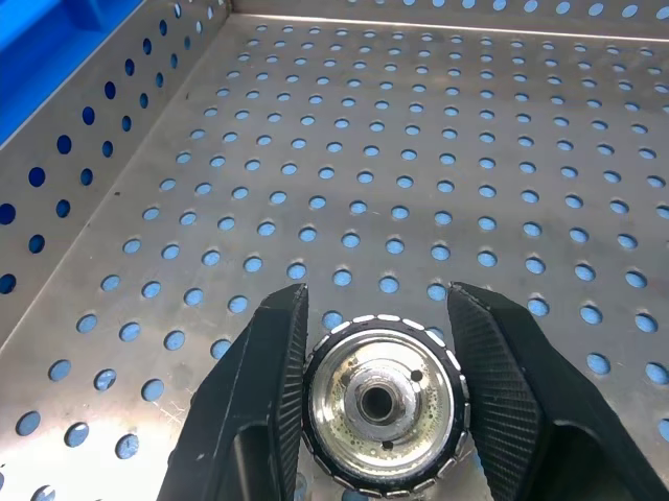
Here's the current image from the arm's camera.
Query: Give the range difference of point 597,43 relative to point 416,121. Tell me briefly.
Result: Approximately 1.4 inches.
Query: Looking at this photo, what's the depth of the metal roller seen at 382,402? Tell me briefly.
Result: I'd say 3.4 inches.
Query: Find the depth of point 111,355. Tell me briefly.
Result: 5.4 inches from the camera.
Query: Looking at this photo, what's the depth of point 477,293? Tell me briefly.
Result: Point 477,293 sits about 3.6 inches away.
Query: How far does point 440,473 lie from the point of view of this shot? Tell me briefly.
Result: About 3.3 inches from the camera.
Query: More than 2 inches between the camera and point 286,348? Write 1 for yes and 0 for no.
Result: 1
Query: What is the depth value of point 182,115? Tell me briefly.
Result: Point 182,115 sits about 8.4 inches away.
